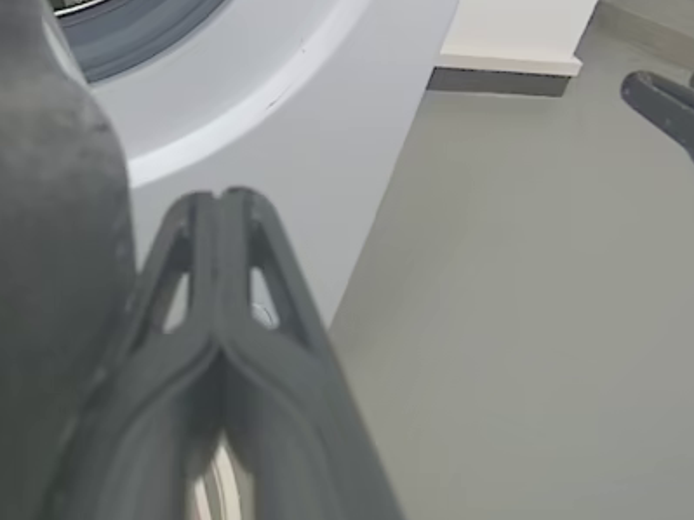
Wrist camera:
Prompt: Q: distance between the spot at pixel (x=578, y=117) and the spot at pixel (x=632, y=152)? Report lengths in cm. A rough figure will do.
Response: About 10 cm, straight-line.

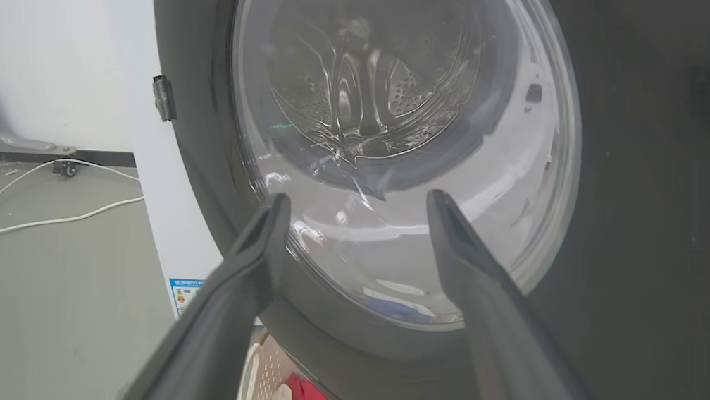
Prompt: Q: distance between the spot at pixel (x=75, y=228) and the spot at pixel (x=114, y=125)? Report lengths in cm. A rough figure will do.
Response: About 32 cm, straight-line.

